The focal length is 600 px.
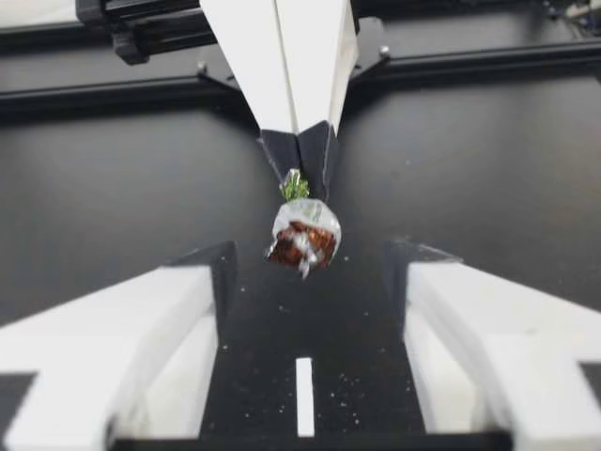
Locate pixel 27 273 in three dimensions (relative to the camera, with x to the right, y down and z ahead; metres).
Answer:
(-0.219, 0.039, 0.449)

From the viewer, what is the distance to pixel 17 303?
0.43 m

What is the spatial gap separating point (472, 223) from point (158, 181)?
26.6 cm

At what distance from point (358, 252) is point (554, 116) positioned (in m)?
0.24

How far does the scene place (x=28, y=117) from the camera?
616mm

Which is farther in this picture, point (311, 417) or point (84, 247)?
point (84, 247)

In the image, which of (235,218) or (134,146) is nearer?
(235,218)

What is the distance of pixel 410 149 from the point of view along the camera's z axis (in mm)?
521

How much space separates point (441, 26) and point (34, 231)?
483 mm

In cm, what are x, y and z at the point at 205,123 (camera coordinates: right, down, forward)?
(-11.0, -9.6, 58.0)

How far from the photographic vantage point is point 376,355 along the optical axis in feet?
1.21

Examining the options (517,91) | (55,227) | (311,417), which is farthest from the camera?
(517,91)

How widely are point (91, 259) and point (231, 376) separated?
0.531 ft

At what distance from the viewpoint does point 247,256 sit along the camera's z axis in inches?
17.40

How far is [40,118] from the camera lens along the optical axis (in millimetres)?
614

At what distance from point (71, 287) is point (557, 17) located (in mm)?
594

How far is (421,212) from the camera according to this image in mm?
461

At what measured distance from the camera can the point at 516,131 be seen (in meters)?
0.53

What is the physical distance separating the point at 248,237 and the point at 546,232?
0.721ft

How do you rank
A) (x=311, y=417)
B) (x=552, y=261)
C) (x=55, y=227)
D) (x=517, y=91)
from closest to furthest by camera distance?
(x=311, y=417)
(x=552, y=261)
(x=55, y=227)
(x=517, y=91)

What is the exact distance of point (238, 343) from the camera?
0.39 meters

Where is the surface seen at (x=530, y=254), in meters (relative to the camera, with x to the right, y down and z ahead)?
(0.148, 0.022, 0.421)
